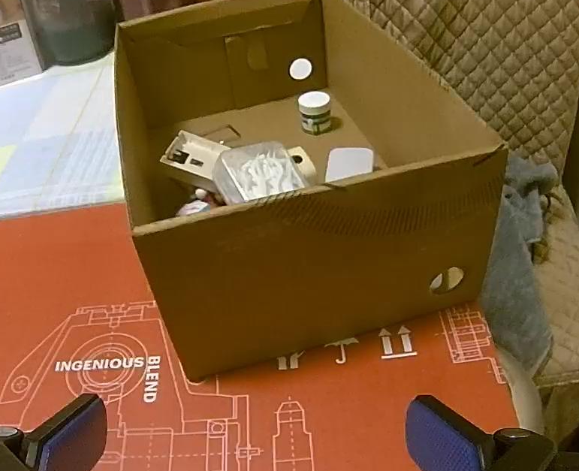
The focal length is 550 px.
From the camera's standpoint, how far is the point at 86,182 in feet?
1.76

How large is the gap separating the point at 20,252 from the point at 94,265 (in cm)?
8.6

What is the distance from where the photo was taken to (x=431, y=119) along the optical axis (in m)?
0.39

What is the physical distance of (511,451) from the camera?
0.08 metres

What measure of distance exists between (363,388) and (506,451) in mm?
261

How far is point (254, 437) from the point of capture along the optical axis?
0.32 meters

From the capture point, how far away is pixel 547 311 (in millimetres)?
769

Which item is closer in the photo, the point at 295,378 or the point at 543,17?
the point at 295,378

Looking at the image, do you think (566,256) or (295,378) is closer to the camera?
(295,378)

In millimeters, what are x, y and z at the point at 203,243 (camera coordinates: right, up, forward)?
(-44, -4, 285)

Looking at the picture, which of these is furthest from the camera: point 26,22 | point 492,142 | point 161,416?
point 26,22

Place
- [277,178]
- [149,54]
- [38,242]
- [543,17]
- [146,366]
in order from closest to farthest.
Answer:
[146,366]
[277,178]
[38,242]
[149,54]
[543,17]

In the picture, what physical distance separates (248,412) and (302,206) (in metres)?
0.14

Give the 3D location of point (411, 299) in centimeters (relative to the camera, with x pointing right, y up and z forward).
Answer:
(8.0, -4.1, 36.0)

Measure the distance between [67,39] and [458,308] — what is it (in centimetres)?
65.2

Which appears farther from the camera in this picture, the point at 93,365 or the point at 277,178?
the point at 277,178

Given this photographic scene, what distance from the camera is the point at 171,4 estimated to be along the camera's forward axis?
71.1cm

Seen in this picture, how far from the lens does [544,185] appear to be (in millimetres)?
843

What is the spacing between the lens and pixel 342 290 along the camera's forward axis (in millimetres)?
335

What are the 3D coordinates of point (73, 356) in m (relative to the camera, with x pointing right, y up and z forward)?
(-0.155, -0.087, 0.379)

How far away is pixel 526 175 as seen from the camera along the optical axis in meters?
0.83

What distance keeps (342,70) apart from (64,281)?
339 mm

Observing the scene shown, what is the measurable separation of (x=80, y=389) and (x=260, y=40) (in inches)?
15.21
